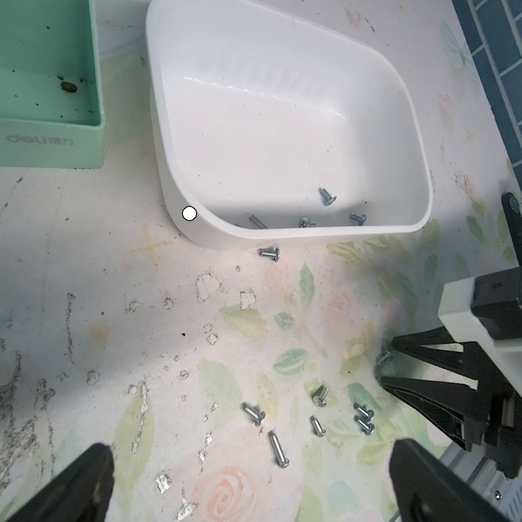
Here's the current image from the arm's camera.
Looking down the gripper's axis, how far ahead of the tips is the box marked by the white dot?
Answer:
Around 0.110 m forward.
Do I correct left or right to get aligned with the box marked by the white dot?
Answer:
Left, as far as I can tell.
